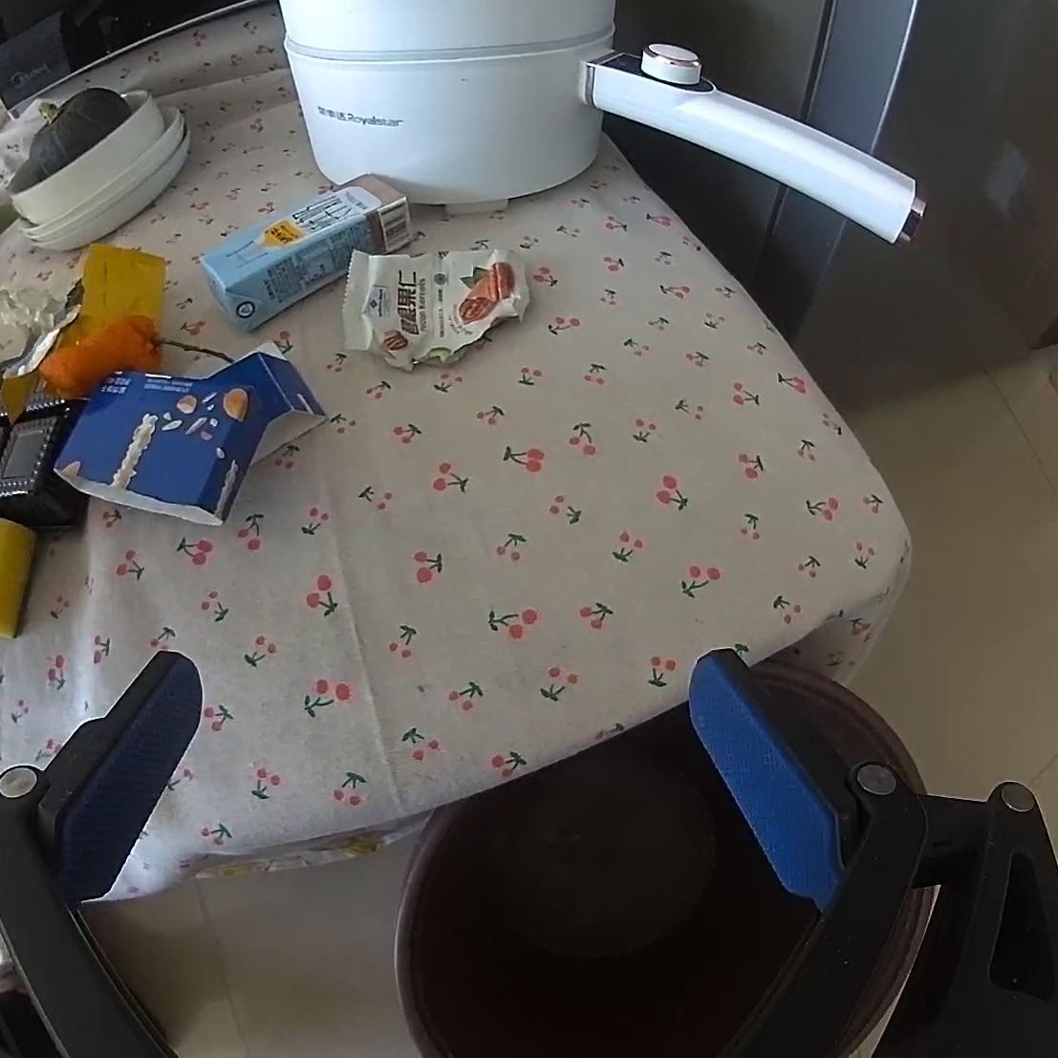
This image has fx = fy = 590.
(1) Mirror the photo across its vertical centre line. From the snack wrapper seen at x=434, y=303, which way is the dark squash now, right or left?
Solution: right
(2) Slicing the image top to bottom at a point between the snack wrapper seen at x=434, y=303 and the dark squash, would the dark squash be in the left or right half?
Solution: left
